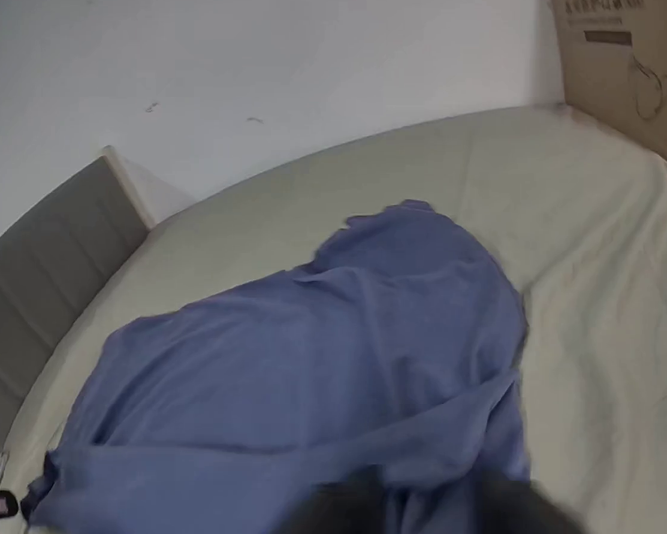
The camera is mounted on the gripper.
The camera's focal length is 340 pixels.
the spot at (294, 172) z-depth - 92.1 centimetres
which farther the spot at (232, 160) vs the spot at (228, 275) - the spot at (232, 160)
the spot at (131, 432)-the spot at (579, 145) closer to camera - the spot at (131, 432)
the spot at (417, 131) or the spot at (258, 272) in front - the spot at (258, 272)
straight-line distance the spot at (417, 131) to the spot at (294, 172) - 34.1 centimetres
